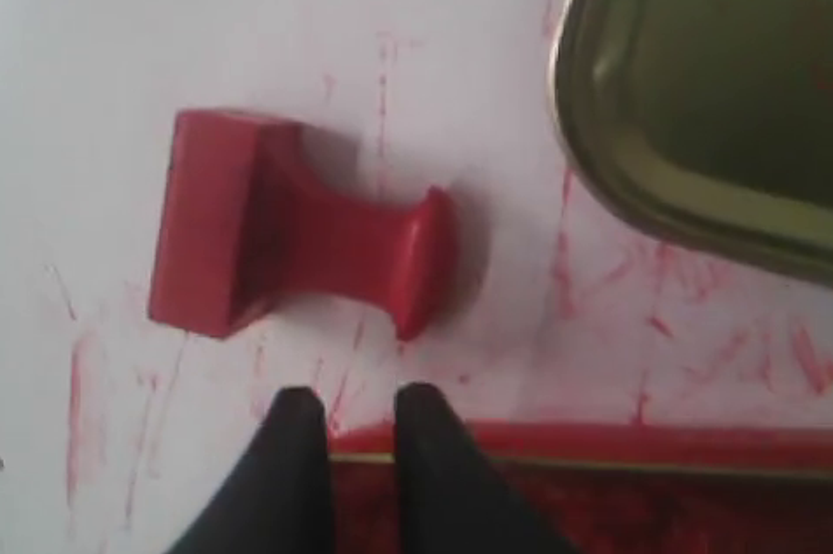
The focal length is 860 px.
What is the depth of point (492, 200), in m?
0.158
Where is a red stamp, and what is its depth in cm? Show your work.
Pixel: (298, 249)
Edge pixels: (163, 215), (457, 259)
Size in the image = √((457 - 163)² + (259 - 215)²) = 297 px
Actual size ≈ 5.5 cm
Distance from the camera = focal length × actual size / size in the image = 860 × 5.5 / 297 = 15.9 cm
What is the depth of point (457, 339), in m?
0.161
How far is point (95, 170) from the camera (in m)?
0.194
